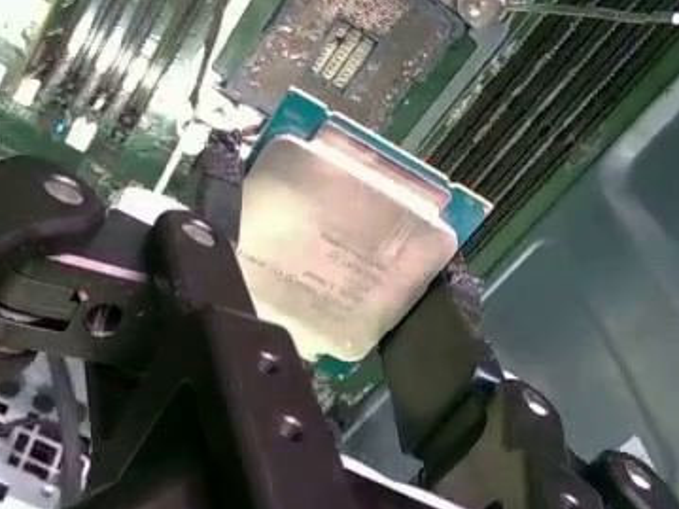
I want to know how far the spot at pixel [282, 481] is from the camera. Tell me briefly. 6.9 cm from the camera.
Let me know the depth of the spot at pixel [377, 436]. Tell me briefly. Estimated at 29.4 cm.
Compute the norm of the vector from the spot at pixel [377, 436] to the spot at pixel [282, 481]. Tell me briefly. Close to 23.2 cm.
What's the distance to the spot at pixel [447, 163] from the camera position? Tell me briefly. 25.7 cm.
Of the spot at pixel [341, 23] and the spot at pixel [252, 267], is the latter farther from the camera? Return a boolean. false
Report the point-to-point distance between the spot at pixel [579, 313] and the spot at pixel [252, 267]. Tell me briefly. About 12.4 cm apart.
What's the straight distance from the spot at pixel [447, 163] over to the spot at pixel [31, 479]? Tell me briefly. That's roughly 17.3 cm.
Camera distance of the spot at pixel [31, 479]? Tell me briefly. 23.3 cm or so.
